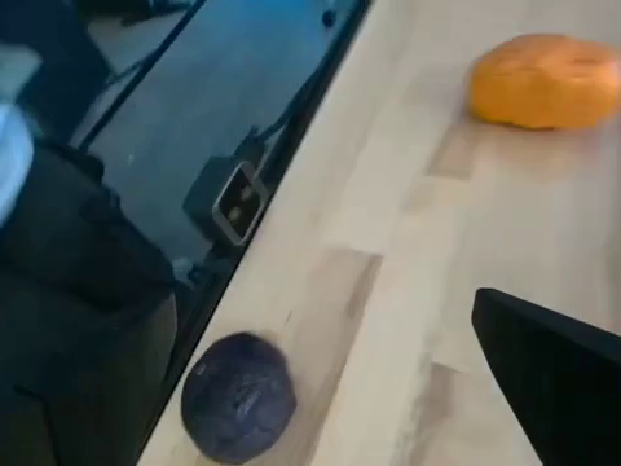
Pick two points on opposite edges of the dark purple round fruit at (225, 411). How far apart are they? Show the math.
Physical size ≈ 5.7 cm
Edges: (195, 442), (282, 355)
Size in pixels = sqrt((282 - 195)^2 + (442 - 355)^2) = 123 px
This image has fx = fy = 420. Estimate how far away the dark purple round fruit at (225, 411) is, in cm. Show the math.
Distance from the camera = focal length * physical size / size in pixels = 420 * 5.7 / 123 = 19.5 cm
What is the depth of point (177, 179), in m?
1.561
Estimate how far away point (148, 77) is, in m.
2.019
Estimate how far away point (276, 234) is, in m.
0.301
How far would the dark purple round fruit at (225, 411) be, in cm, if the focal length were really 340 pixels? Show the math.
Distance from the camera = focal length * physical size / size in pixels = 340 * 5.7 / 123 = 15.8 cm
